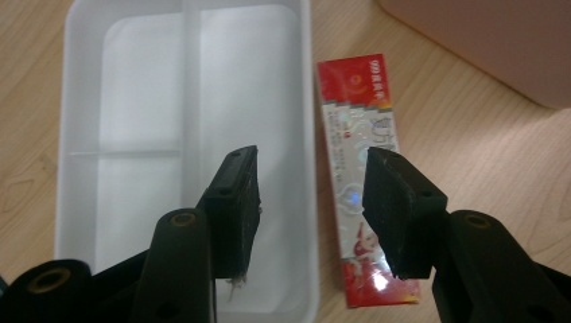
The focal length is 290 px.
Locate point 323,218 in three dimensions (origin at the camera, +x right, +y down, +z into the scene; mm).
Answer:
(24, 36, 187)

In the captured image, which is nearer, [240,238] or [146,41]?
[240,238]

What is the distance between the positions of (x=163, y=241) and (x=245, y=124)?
140 millimetres

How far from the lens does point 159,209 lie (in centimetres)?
19.9

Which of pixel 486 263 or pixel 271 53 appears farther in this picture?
pixel 271 53

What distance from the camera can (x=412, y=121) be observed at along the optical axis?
187 millimetres

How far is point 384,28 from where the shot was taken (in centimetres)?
19.4

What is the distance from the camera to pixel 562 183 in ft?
0.579

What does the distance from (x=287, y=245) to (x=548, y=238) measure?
0.518 ft

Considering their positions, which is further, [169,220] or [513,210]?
[513,210]

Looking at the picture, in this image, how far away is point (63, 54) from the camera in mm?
220

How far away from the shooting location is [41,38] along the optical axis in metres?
0.223

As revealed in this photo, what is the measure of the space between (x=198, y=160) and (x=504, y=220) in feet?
0.649

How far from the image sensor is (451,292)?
0.066 metres

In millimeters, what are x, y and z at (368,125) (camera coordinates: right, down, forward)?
(49, -21, 173)

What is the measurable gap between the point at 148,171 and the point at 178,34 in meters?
0.101

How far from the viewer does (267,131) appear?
0.196 meters

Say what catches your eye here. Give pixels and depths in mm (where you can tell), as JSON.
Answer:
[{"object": "packet", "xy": [361, 175]}, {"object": "tray", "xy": [135, 101], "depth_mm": 209}]
